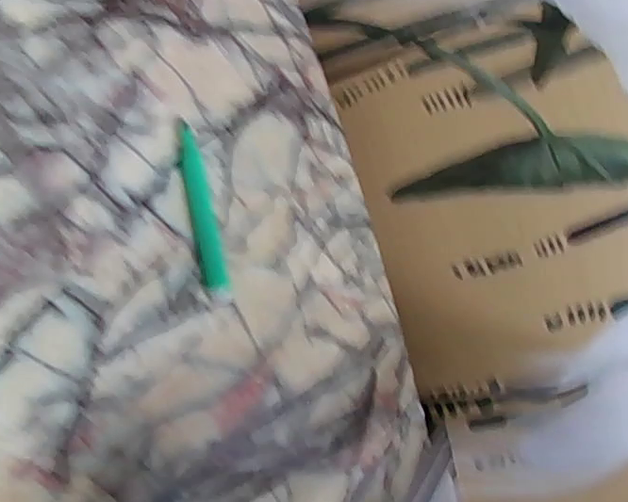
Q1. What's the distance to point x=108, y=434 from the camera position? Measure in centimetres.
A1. 30.9 centimetres.

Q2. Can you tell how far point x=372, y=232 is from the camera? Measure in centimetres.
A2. 72.8 centimetres.

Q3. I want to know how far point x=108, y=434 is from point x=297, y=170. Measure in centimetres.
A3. 31.1 centimetres.

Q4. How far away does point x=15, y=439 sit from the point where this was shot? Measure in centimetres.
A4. 25.9 centimetres.

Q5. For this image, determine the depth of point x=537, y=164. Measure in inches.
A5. 25.6 inches.

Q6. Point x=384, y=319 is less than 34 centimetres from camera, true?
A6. No.

